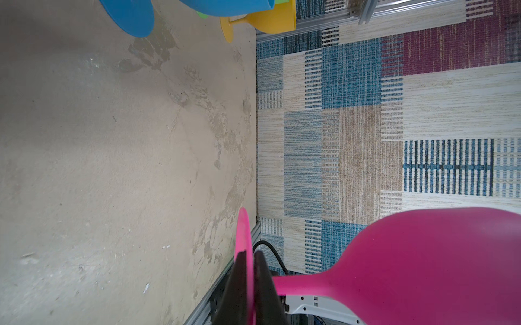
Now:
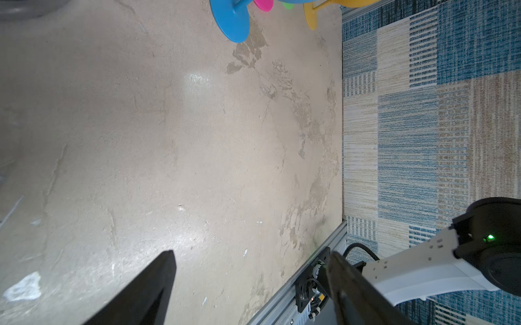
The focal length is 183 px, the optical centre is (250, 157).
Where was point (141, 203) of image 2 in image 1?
out of view
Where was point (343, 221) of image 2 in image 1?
[258, 222]
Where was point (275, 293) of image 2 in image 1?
[186, 319]
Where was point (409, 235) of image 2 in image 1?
[305, 227]
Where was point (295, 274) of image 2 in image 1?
[210, 289]
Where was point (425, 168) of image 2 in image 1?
[315, 173]
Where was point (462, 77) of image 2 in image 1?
[335, 105]
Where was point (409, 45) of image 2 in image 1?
[304, 74]
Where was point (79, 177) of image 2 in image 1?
out of view
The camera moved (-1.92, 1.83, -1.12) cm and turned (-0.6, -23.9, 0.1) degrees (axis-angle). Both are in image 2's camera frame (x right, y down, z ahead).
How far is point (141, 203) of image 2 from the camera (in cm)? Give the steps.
Match in image 1: out of view, so can't triangulate
Depth ≈ 17.9 cm
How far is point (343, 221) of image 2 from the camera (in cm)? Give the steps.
Match in image 1: (258, 222)
Lens distortion: small
With the camera's turn undone = (258, 222) rotated by (0.6, 23.9, -0.1) degrees = (341, 227)
Disparity in y = 227 - 221 = 6 px, too small to triangulate
Depth ≈ 70.6 cm
